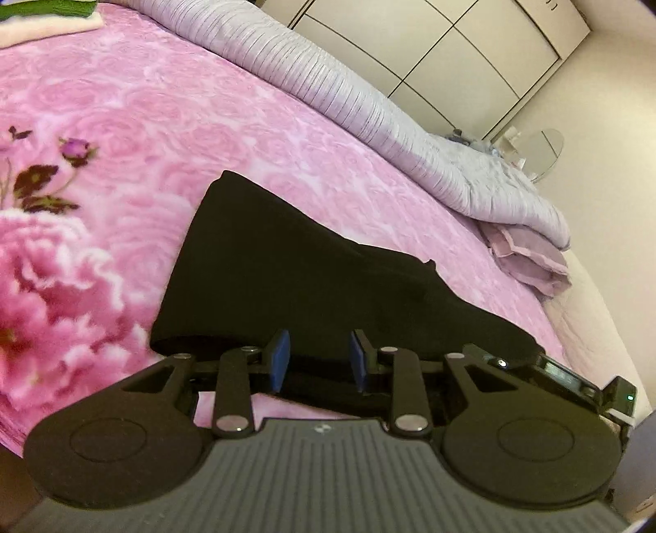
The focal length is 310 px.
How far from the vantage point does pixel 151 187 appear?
0.778ft

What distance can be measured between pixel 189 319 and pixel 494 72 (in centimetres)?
259.7

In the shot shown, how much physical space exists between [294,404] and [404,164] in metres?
0.790

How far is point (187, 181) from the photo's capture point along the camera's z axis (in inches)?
10.86

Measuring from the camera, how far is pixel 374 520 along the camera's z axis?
35 millimetres

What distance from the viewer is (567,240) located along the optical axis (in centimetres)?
100.8

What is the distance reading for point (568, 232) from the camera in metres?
1.000

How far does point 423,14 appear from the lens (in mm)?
1530

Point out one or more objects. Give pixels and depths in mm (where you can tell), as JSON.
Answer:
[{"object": "folded blanket", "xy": [529, 258], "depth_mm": 976}, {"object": "rolled duvet", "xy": [369, 94]}, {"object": "garment", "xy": [295, 279]}, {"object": "bed", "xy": [164, 123], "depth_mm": 318}]

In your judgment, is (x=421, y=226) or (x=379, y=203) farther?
(x=421, y=226)

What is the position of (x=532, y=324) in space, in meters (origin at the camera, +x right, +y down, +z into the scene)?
(0.702, 0.209, 0.833)

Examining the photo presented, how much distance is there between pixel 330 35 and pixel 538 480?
7.586ft

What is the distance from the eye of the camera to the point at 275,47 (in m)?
0.651

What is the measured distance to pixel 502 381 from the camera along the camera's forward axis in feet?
0.239

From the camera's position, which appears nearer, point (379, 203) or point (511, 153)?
point (379, 203)

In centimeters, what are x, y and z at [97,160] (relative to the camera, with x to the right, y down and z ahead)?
(-20.1, -9.1, 20.9)

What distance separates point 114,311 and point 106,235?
62mm

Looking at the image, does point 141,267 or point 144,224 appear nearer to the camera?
point 141,267
